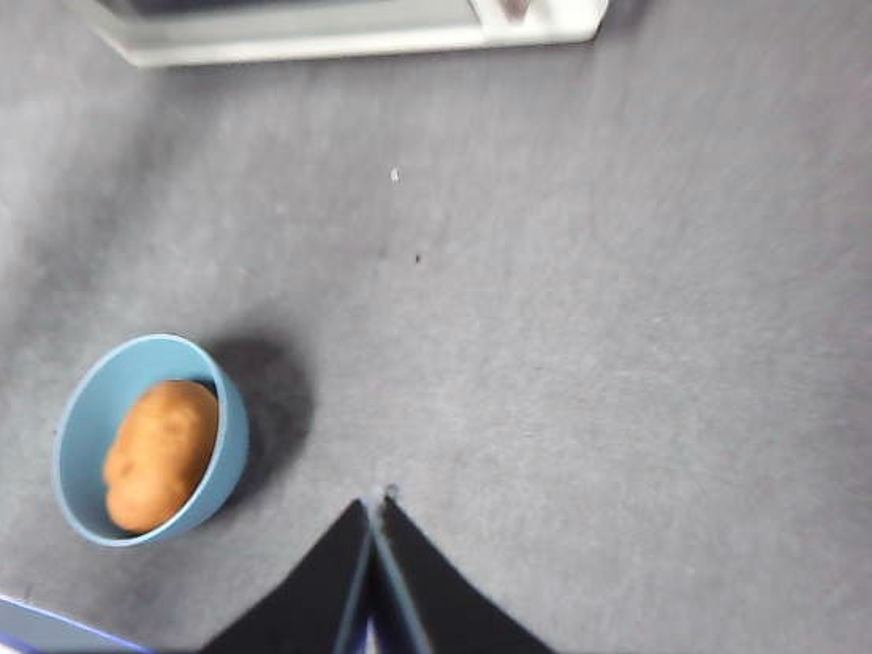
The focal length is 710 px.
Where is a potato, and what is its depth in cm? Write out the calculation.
Location: (160, 452)
Opposite edges: (126, 529), (191, 382)
Size in pixels = √((191 − 126)² + (529 − 382)²) = 161 px
Real size ≈ 8.8 cm
Depth = focal length × real size ÷ size in pixels = 710 × 8.8 ÷ 161 = 38.8 cm
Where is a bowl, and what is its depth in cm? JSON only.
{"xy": [146, 360], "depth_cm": 43.1}
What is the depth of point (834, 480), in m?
0.30
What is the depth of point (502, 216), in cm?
40.6
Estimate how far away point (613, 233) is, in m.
0.38
